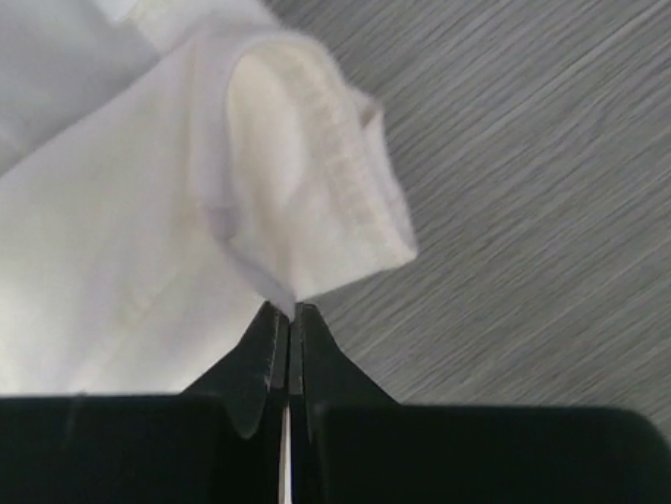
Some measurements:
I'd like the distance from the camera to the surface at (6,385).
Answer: 18 cm.
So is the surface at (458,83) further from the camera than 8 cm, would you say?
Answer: Yes.
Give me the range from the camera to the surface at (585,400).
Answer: 22 cm.
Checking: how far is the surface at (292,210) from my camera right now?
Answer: 17 cm.
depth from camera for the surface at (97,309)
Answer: 17 cm.
